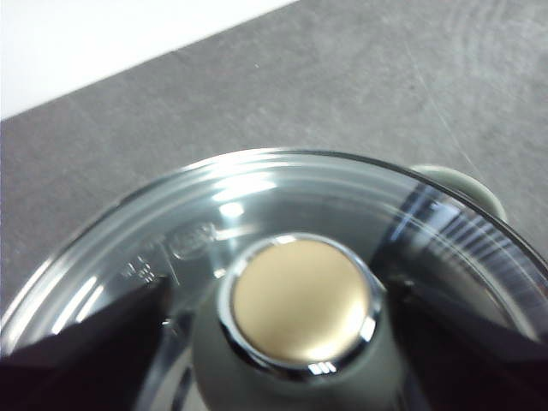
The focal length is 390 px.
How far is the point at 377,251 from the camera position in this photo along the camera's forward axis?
0.681ft

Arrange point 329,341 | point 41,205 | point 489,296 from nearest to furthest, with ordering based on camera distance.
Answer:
point 329,341, point 489,296, point 41,205

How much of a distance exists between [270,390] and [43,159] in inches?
16.19

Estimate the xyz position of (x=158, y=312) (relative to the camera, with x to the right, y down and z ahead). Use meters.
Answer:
(-0.037, 0.033, 0.120)

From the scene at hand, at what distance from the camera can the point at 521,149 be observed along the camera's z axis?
1.375 ft

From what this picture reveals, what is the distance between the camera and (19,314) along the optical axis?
0.160 meters

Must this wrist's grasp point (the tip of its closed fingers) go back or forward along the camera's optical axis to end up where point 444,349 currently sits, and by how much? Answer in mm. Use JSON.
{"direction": "back", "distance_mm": 24}

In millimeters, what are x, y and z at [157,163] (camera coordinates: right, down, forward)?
(-130, -44, 411)

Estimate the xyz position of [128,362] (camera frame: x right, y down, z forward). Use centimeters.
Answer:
(-4.0, 4.1, 10.3)

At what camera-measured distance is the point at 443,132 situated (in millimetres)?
438

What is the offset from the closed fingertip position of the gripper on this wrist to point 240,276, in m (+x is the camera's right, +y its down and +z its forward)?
(-0.013, -0.008, -0.005)

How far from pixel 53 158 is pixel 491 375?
17.78 inches

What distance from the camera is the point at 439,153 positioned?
418 millimetres

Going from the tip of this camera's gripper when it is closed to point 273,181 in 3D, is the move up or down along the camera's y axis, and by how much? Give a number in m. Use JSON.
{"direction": "up", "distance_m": 0.043}

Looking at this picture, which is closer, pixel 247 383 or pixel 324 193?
pixel 247 383

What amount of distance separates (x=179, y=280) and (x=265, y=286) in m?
0.095

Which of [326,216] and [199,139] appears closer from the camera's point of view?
[326,216]

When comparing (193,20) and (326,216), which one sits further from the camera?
(193,20)

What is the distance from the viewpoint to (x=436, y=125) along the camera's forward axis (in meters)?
0.446

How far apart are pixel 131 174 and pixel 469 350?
376 mm

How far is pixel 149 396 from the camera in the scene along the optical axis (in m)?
0.179

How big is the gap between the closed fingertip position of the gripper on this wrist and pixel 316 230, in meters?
0.090

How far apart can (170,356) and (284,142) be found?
0.293 metres

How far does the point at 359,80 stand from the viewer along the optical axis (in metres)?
0.505

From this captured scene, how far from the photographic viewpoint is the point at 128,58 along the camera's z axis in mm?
523

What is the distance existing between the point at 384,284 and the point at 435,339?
105 mm

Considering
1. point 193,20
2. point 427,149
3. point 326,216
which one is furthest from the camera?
point 193,20
